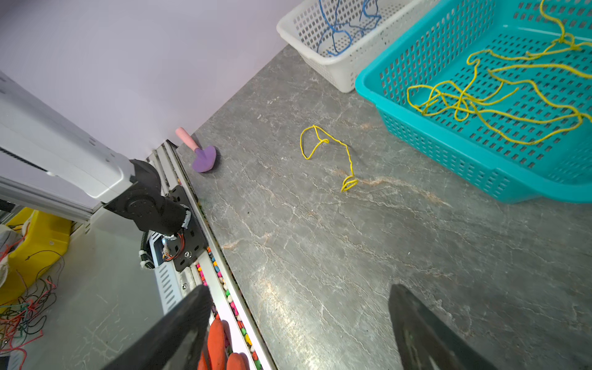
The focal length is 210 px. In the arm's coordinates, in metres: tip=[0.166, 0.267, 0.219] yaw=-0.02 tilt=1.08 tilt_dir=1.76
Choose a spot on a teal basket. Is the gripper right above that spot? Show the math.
Teal basket: at (516, 172)
Spot straight below the gripper: (359, 310)
Error right in the image ~ 0.159 m
Error up in the image ~ 0.088 m
Image right, in the arm's axes = (cos(yaw), sin(yaw)) = (cos(-0.02), sin(-0.02)) = (1.000, -0.020)
Image up, in the arm's axes = (-sin(yaw), cos(yaw)) = (0.020, 1.000)
Move = error right * image right + error up * image up = 0.159 * (1.000, -0.020) + 0.088 * (0.020, 1.000) = (0.161, 0.085) m
Target = tip + move = (0.166, 0.267) + (0.161, 0.085) = (0.327, 0.352) m
Distance to move = sqrt(0.161**2 + 0.085**2) = 0.182 m
Lined up (within 0.02 m)? 0.182 >= 0.02, so no
